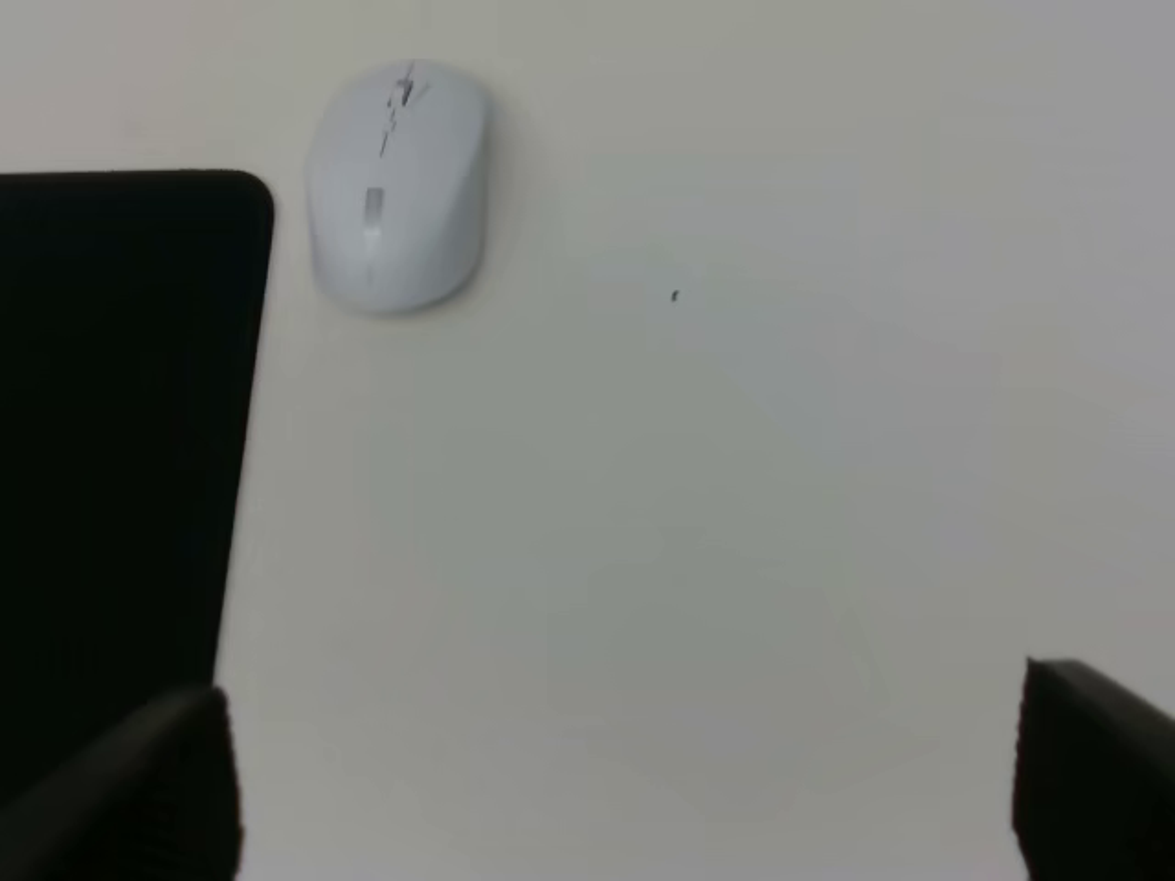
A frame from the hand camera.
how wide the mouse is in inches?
Approx. 2.4 inches.

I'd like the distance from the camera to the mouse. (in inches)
Approx. 14.7 inches.

